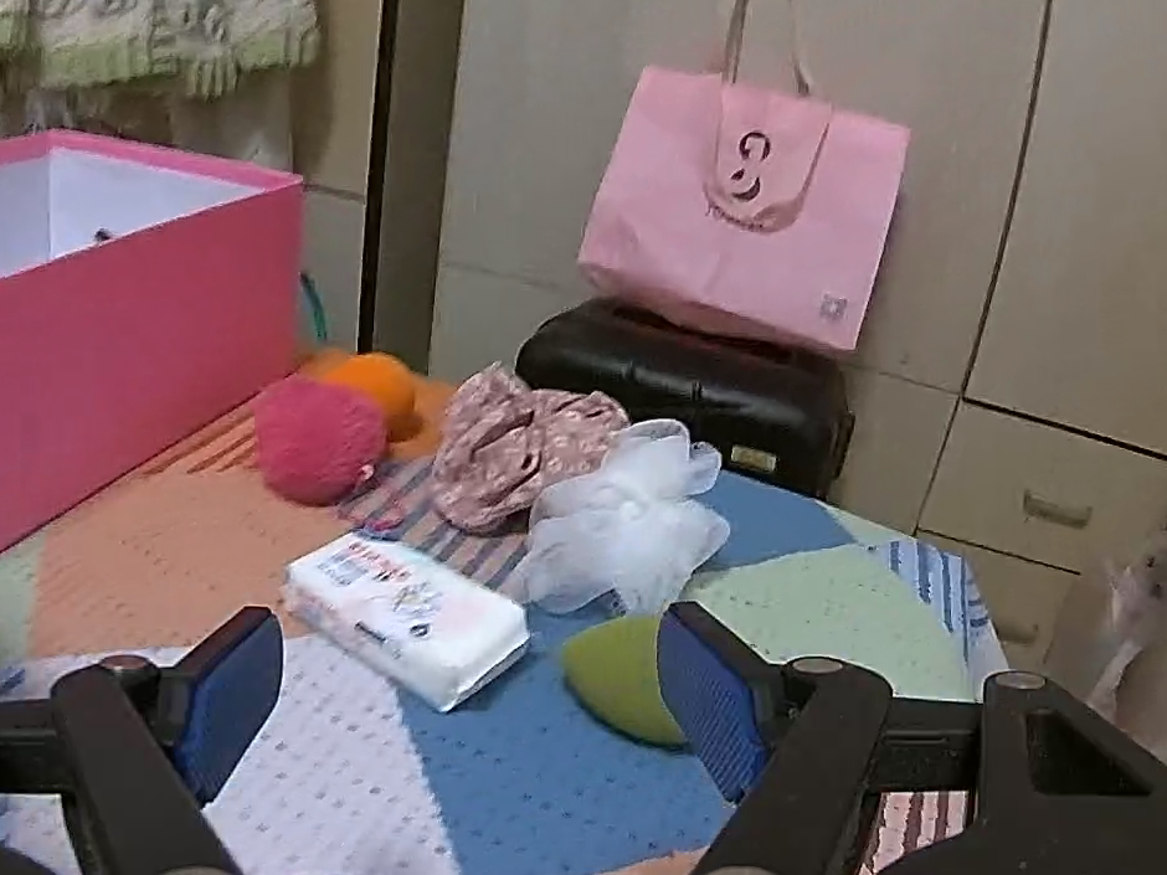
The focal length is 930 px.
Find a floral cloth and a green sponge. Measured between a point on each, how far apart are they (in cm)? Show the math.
Floral cloth: at (520, 454), depth ≈ 38.6 cm
Green sponge: at (626, 675), depth ≈ 28.3 cm
Offset in the image plane ≈ 7.2 cm
Depth offset = 38.6 − 28.3 = 10.3 cm
Straight-line distance = √(offset in the image plane² + depth offset²) = √(7.2² + 10.3²) = 12.6 cm
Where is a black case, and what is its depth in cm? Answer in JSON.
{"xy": [688, 384], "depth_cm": 94.1}
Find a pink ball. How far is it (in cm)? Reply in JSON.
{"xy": [318, 442], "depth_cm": 39.3}
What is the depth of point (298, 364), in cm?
52.9
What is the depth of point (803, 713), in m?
0.09
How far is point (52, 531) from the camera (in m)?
0.35
